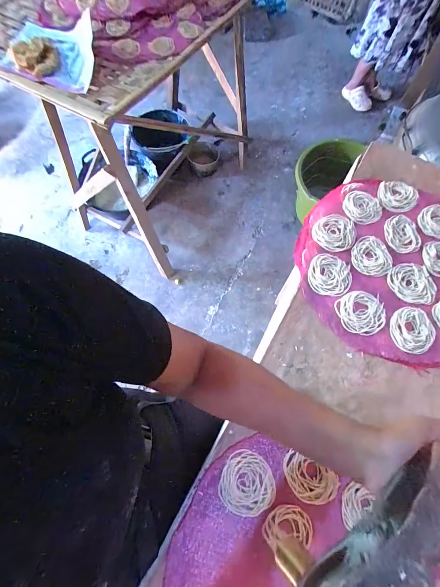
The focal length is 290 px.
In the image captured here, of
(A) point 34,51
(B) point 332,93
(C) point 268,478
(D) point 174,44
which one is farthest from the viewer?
(B) point 332,93

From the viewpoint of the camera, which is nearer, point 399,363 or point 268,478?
point 268,478

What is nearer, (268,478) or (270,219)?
(268,478)

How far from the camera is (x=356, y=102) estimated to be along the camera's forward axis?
88.00 inches

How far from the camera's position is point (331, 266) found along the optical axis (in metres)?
0.519

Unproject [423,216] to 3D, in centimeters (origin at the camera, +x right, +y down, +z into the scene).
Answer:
(39.4, -15.0, 55.8)

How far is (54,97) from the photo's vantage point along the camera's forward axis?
70.8cm

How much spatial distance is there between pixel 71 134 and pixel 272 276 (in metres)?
1.993

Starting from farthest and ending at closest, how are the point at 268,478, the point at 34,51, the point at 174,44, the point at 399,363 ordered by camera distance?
1. the point at 174,44
2. the point at 34,51
3. the point at 399,363
4. the point at 268,478

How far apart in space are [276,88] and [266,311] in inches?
73.50

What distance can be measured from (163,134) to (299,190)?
839 mm

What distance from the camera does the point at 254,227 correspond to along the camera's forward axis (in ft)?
5.675

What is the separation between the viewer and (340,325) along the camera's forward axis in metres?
0.492

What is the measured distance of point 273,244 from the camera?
1628 millimetres

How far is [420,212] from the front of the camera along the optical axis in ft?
1.838

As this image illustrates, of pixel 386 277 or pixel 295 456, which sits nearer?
pixel 295 456

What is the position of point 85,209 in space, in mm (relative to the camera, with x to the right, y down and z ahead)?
(-717, -448, 1534)

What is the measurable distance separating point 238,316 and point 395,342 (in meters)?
1.050

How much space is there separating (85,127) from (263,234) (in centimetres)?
159.7

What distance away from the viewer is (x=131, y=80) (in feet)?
2.498

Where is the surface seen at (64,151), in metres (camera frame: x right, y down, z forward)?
(-0.601, -0.551, 1.115)

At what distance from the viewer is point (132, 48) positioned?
0.808m

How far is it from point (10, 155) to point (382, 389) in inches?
99.71
